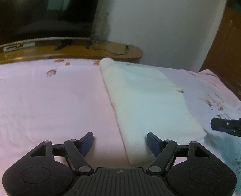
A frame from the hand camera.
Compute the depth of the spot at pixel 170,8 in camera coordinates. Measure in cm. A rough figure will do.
About 93 centimeters
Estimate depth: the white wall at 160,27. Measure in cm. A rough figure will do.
About 107 centimeters
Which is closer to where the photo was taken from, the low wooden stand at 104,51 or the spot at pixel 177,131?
The spot at pixel 177,131
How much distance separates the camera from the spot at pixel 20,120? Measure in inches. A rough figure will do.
About 6 inches
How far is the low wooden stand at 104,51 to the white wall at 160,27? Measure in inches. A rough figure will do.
About 30 inches
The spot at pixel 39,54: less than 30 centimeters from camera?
No
